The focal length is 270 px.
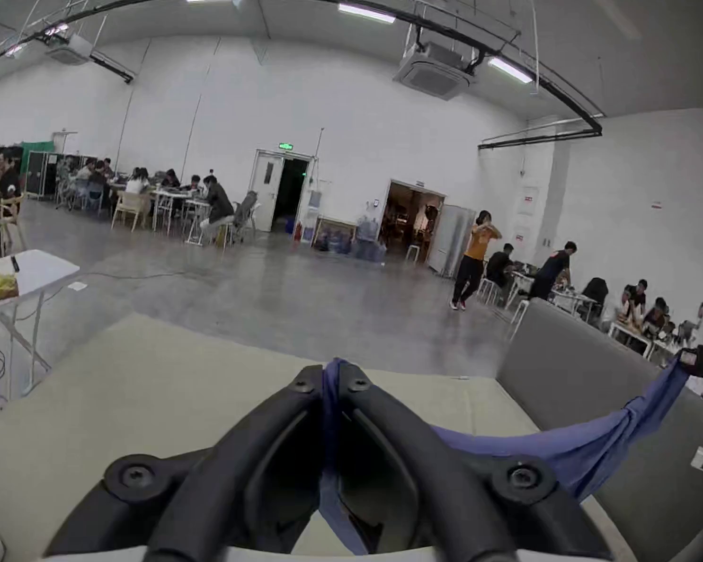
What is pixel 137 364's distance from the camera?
2.542 feet

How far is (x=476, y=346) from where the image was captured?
313.0 centimetres

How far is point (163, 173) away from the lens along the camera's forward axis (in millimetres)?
5175

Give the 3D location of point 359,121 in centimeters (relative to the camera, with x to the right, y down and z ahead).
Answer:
(25.9, -394.5, 593.6)

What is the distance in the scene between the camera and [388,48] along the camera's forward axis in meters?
4.803

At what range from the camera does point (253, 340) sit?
2.106 m

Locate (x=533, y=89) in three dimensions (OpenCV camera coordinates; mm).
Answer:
(4702, -4504, 4547)

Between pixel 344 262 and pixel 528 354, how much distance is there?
470.1 cm

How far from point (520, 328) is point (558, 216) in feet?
23.969

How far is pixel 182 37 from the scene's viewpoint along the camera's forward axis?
4308 millimetres

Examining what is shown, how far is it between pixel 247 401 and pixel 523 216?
837.0 centimetres

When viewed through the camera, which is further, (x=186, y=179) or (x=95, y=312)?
(x=186, y=179)

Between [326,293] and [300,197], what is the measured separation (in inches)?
139.12

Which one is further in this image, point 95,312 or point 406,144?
point 406,144

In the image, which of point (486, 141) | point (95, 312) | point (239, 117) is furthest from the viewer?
point (486, 141)

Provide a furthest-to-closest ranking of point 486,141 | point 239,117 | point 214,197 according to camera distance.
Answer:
point 486,141
point 239,117
point 214,197

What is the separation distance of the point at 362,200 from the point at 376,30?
420.9 centimetres

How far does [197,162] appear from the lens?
5.661 m

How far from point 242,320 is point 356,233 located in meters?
4.473

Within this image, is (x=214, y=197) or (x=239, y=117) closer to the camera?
(x=214, y=197)

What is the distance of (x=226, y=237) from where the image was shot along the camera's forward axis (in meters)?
4.308

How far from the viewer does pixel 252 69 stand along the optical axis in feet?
16.646

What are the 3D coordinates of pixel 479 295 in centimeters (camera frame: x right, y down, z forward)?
(283.5, 37.2, 560.9)
